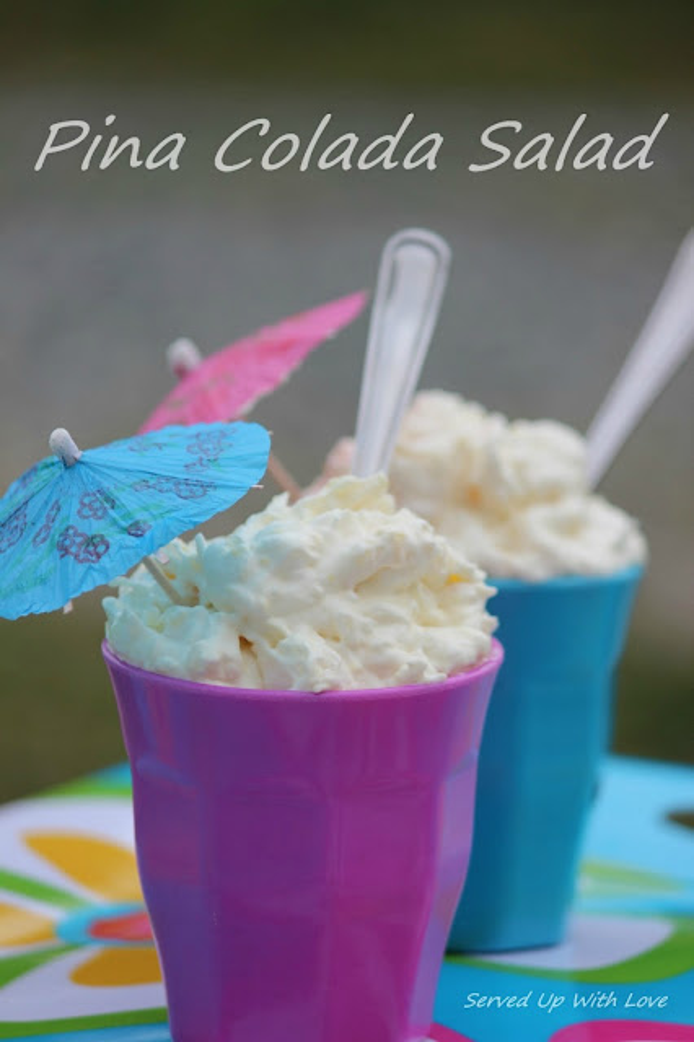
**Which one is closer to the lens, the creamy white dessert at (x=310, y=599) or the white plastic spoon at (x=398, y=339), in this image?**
The creamy white dessert

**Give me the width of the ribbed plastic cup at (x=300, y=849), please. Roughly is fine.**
7 cm

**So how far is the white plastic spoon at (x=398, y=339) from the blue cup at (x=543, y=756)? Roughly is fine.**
11 cm

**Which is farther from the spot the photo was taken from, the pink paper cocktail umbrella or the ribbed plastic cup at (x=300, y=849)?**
The pink paper cocktail umbrella

